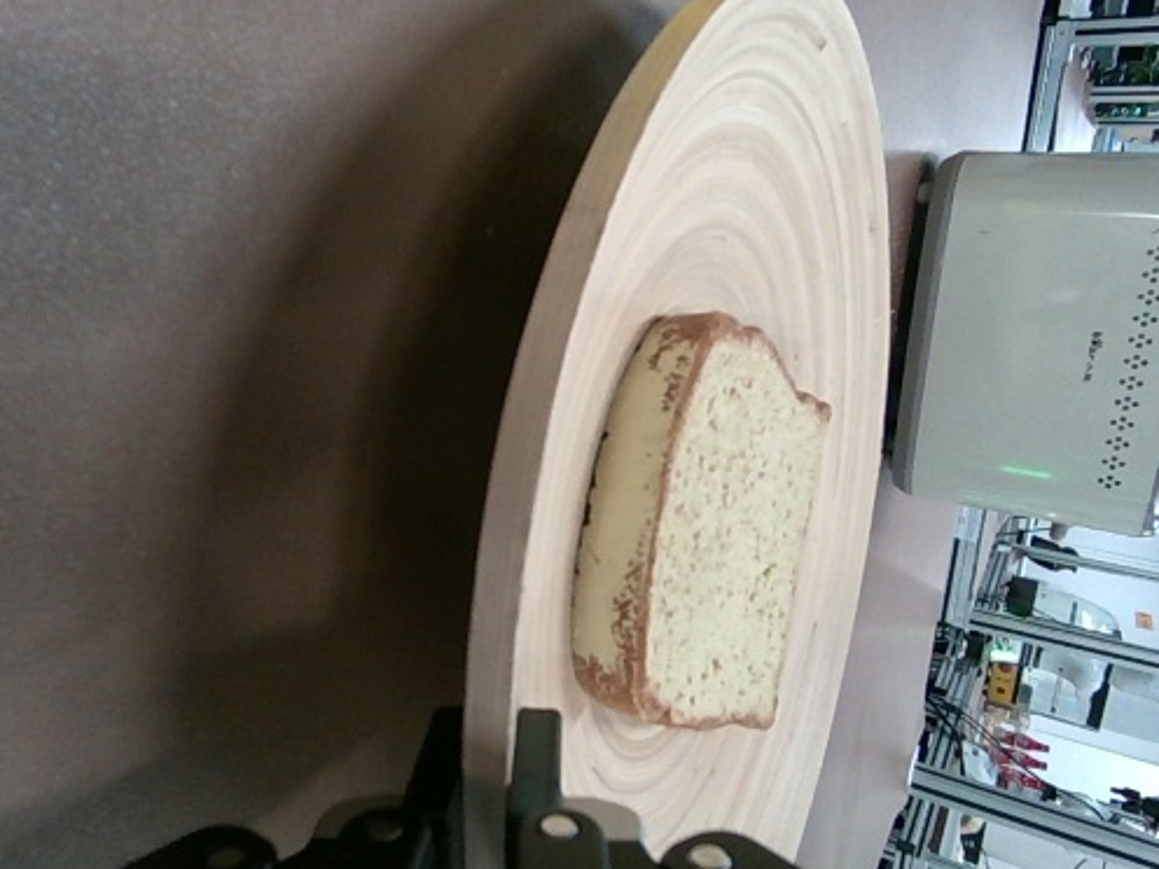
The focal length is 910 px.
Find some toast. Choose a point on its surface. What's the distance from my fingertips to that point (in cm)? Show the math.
Where the fingertips would meet: pixel (492, 796), depth ≈ 16.4 cm
Toast: pixel (720, 529), depth ≈ 23.5 cm
Forward = object depth - fingertip depth = 23.5 - 16.4 = 7.1 cm
Right of the fingertips ≈ 5.5 cm
Down from the fingertips ≈ -4.3 cm
Distance = √(forward² + right² + down²) = √(7.1² + 5.5² + (-4.3)²) = 10.0 cm
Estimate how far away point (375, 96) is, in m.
0.157
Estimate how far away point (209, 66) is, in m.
0.128
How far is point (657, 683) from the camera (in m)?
0.207
